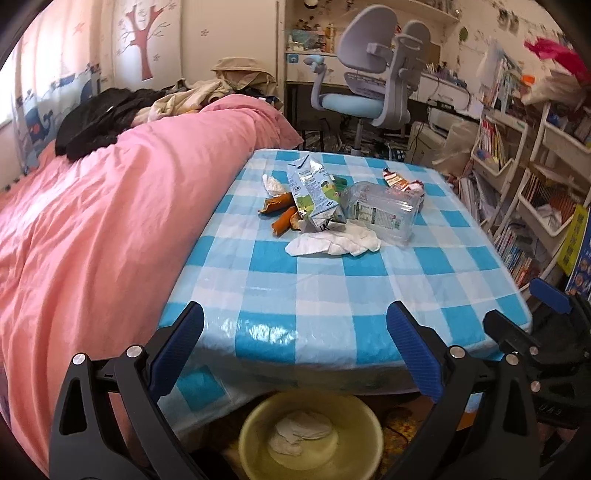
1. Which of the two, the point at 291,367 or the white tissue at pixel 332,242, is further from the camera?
The white tissue at pixel 332,242 is farther.
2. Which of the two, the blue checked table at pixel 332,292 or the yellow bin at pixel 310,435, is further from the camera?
The yellow bin is farther.
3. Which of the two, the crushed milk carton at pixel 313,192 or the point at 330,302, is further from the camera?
The crushed milk carton at pixel 313,192 is farther.
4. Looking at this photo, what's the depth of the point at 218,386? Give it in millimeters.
Looks like 241 millimeters.
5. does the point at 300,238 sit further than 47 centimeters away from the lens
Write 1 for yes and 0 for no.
0
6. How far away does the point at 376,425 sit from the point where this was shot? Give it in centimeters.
The point at 376,425 sits about 24.8 centimeters away.
